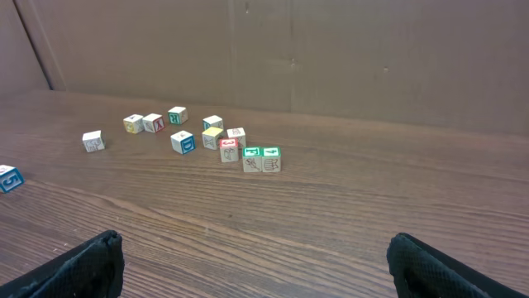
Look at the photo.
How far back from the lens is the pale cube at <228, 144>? 45.7 centimeters
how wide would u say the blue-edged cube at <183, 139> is 4.1 centimeters
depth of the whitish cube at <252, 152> 42.9 centimeters
